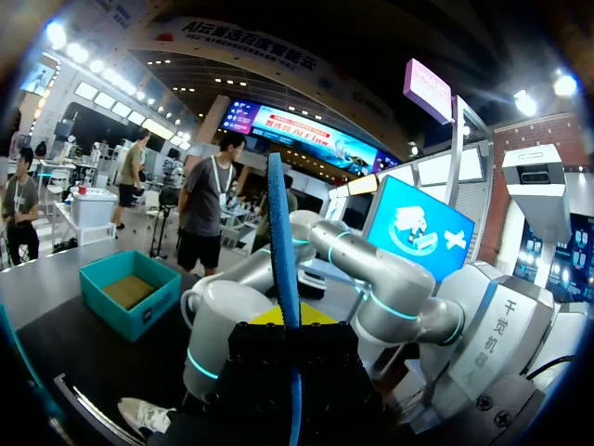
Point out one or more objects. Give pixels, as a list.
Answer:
- insole [281,242]

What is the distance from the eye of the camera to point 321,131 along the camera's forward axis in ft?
20.301

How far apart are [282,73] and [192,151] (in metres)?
4.215

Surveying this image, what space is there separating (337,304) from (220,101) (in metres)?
7.508

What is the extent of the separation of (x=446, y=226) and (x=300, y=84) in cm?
498.5

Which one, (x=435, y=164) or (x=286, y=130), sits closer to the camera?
(x=435, y=164)

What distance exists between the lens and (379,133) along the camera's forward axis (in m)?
4.917

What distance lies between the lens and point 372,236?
1447mm

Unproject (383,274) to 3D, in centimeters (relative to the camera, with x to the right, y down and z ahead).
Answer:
(17.0, 9.1, 34.5)

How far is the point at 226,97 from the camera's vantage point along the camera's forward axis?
229.23 inches

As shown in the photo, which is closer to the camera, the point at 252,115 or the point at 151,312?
the point at 151,312

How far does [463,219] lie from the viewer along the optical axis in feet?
4.267

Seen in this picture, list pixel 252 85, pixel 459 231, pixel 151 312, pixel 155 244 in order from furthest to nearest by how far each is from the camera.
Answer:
pixel 252 85
pixel 155 244
pixel 459 231
pixel 151 312

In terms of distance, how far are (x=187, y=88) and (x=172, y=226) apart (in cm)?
553.8

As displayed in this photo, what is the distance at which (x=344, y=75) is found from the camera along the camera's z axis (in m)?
4.333

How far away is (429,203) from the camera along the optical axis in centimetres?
135.7

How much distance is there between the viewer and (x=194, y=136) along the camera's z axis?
21.264 ft

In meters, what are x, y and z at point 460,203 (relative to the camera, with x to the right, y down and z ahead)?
(2.410, -0.343, 2.101)
